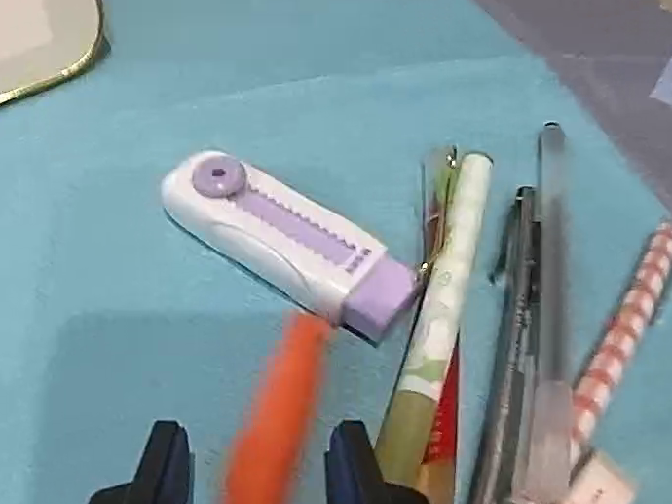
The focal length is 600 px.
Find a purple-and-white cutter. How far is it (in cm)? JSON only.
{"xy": [287, 240], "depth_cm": 15.3}
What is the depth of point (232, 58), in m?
0.228
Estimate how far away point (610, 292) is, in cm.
16.0
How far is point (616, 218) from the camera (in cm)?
17.8
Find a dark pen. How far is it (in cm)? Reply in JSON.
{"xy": [516, 357], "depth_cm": 14.5}
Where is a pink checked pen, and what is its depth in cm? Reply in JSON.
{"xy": [628, 328], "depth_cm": 14.5}
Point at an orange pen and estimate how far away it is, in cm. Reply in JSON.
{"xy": [282, 396], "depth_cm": 13.7}
